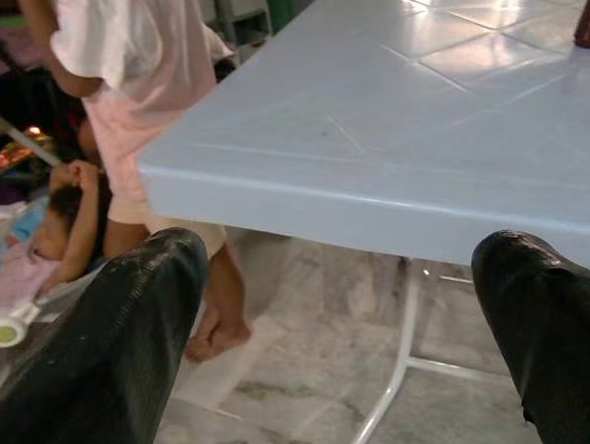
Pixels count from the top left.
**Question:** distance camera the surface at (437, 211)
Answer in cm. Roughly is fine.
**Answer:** The surface at (437, 211) sits about 23cm away.

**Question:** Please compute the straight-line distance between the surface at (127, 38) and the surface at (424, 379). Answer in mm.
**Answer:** The distance is about 794mm.

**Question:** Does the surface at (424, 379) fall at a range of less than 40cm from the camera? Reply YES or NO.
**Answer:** NO

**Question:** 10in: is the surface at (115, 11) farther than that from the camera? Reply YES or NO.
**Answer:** YES

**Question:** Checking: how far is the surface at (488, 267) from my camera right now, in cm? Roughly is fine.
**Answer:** It's about 9cm away.

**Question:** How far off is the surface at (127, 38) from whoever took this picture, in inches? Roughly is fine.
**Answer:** Its depth is about 23in.

